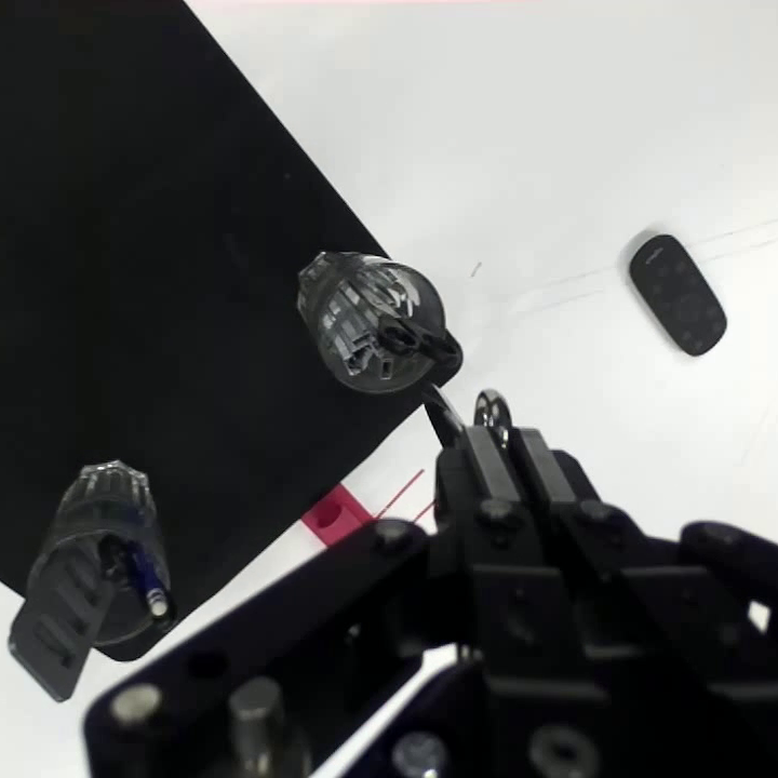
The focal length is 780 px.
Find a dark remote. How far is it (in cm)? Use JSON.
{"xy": [674, 290], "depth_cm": 64.2}
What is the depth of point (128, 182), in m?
0.504
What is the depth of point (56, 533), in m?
0.457
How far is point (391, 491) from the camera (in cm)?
63.7
